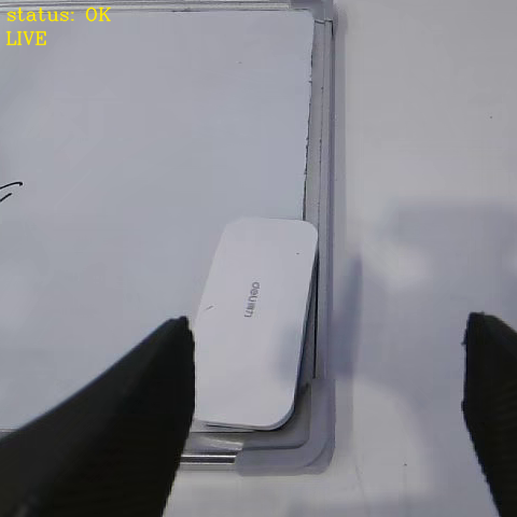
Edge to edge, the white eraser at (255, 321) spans 0.063 m.
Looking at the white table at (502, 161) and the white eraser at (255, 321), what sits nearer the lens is the white eraser.
